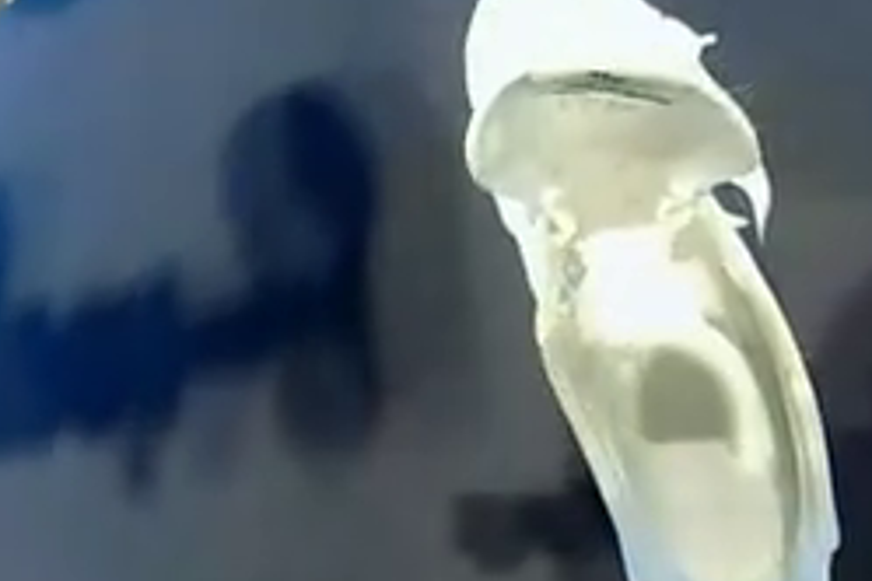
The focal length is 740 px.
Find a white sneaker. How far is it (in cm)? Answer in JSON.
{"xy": [604, 138], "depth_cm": 18.6}
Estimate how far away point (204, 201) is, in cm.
39.8
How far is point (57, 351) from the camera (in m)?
0.43
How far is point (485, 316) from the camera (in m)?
0.34
